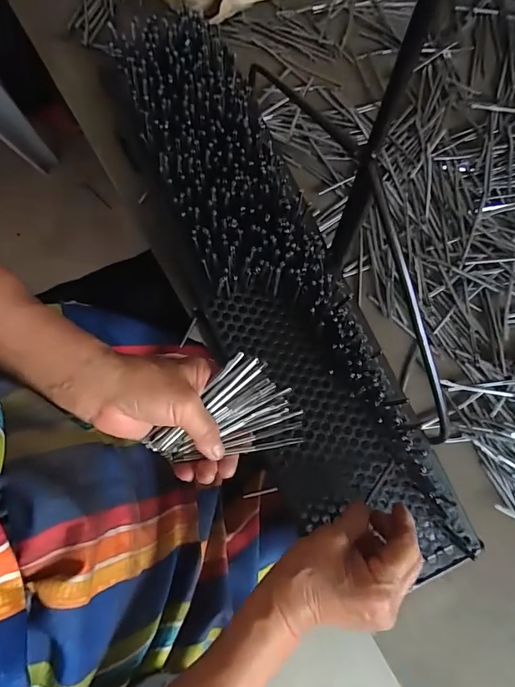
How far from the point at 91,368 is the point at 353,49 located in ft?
1.81

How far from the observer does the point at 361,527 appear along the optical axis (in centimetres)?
34.2

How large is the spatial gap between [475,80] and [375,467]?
1.701 ft

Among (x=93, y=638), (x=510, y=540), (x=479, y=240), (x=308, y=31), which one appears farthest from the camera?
(x=308, y=31)

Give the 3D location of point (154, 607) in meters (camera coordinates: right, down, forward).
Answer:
(-0.088, 0.228, 0.379)

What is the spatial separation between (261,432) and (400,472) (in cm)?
14.4

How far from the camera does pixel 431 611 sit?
442 millimetres

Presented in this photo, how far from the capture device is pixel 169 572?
0.41m

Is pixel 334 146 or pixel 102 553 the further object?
pixel 334 146

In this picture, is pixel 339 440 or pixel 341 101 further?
pixel 341 101

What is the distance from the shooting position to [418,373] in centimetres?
48.2

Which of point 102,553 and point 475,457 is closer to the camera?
point 102,553

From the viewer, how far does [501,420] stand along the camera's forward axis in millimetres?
457

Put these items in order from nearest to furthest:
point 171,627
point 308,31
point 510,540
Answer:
1. point 171,627
2. point 510,540
3. point 308,31

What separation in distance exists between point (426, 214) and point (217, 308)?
0.956ft

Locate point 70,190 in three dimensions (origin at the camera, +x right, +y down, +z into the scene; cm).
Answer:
(-50.0, -41.3, 113.8)

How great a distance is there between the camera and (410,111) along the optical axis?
527 millimetres

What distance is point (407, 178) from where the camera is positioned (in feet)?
1.67

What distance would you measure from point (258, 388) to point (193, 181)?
202 mm

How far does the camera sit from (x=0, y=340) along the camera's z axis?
0.31m

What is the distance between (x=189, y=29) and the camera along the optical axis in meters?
0.42

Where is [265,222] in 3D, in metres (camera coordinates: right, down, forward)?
(0.008, -0.111, 0.382)

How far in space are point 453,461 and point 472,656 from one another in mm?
188
